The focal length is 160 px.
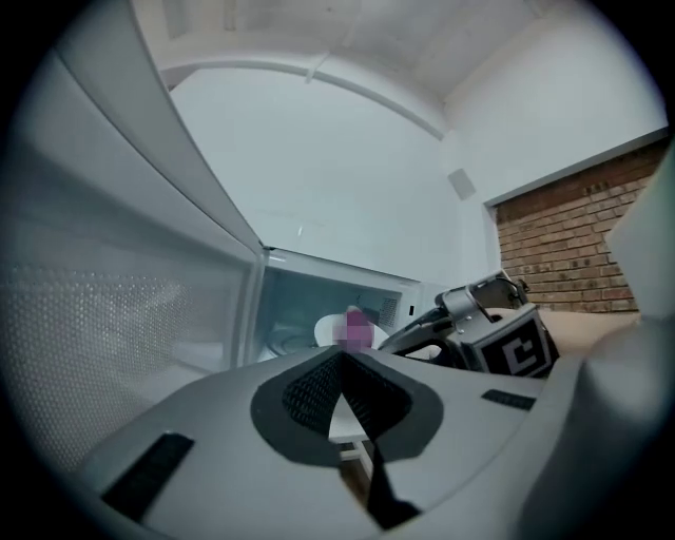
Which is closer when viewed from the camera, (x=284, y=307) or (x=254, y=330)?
(x=254, y=330)

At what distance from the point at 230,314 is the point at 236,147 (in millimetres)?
830

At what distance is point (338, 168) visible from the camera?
703 millimetres

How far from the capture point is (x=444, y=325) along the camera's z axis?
0.512 ft

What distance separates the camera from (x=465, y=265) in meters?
0.889

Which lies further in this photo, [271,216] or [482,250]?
[482,250]

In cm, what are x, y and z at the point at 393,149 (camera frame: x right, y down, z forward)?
(34.9, -76.1, 84.5)

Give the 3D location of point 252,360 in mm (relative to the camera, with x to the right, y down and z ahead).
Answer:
(-147, 156, 230)

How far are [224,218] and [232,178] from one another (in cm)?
68.4

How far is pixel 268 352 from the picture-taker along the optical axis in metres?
0.284

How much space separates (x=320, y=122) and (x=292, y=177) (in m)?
0.445

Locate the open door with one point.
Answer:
(117,307)

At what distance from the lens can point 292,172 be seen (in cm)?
63.4

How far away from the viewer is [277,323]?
1.568ft

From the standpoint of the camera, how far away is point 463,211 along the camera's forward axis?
3.159 ft

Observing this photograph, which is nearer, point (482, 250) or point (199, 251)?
point (199, 251)

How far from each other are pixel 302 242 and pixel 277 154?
17.84 inches

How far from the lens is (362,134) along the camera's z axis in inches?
30.96
